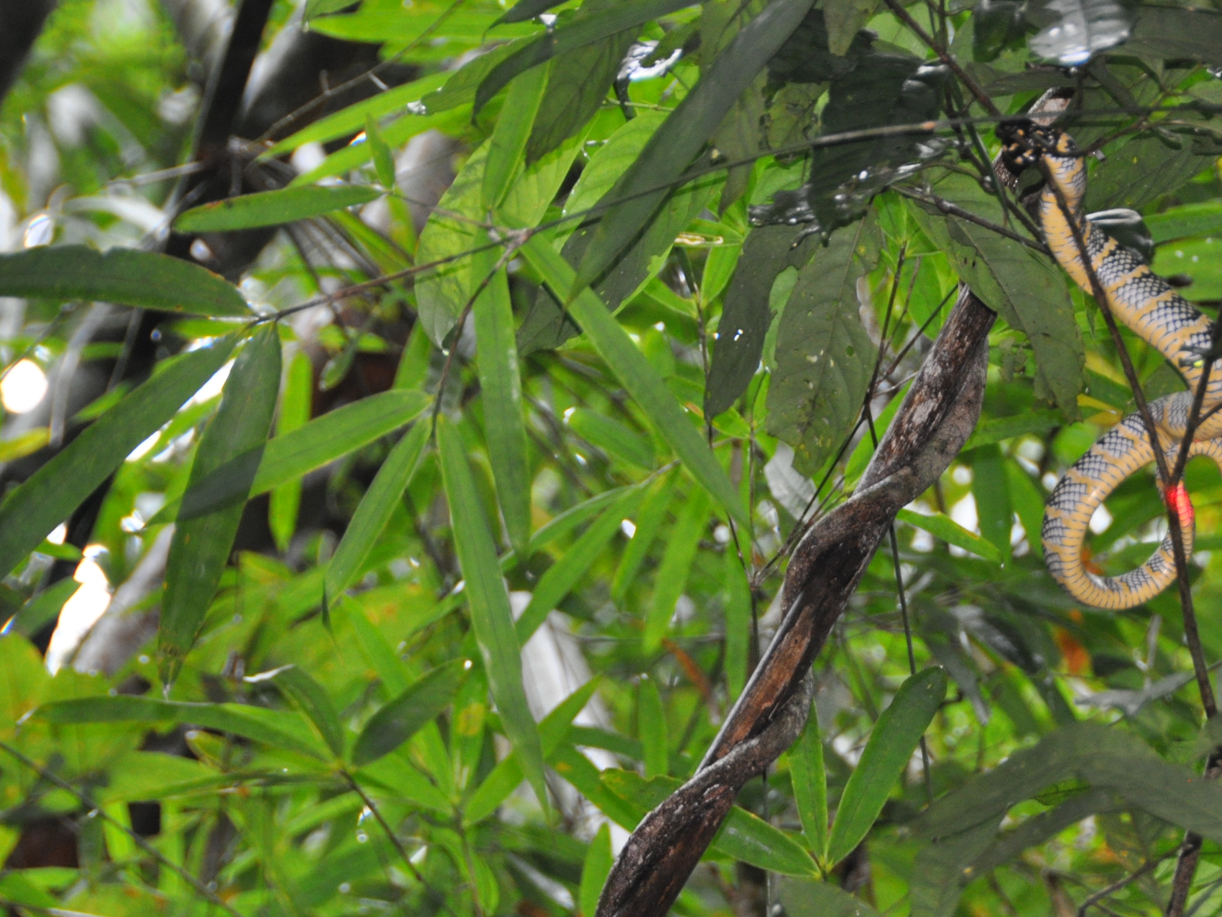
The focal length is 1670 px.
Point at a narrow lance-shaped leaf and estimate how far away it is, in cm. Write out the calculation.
Pixel: (487, 603)
Edges: (445, 425), (541, 794)
Size in pixels = √((541 - 445)² + (794 - 425)²) = 381 px
True size ≈ 16.7 cm
Depth = focal length × true size / size in pixels = 1670 × 16.7 / 381 = 73.2 cm
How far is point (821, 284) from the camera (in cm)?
69.5
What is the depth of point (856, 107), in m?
0.57
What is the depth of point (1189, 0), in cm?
55.3
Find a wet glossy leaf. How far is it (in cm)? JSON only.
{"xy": [87, 281], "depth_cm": 63.6}
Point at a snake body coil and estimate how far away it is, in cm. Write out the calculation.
Pixel: (1168, 409)
Edges: (1064, 133), (1172, 580)
Size in pixels = √((1172 - 1064)² + (580 - 133)²) = 460 px
True size ≈ 21.7 cm
Depth = focal length × true size / size in pixels = 1670 × 21.7 / 460 = 78.8 cm
